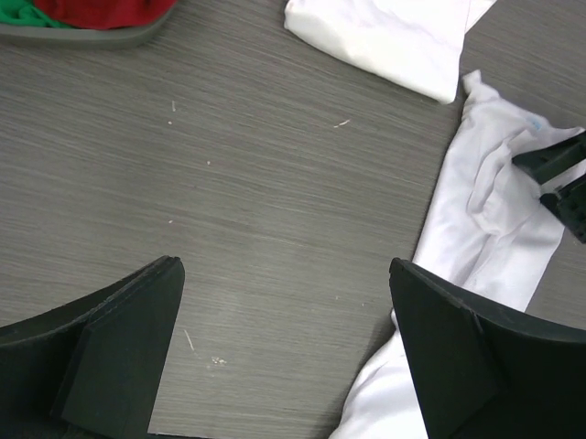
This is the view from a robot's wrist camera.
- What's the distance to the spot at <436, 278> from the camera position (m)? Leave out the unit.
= 0.117
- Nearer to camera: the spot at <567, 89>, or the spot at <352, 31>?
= spot at <352, 31>
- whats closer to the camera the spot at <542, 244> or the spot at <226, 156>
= spot at <226, 156>
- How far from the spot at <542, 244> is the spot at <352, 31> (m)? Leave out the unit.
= 0.382
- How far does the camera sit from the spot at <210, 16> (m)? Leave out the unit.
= 0.378
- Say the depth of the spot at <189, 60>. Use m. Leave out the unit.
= 0.373
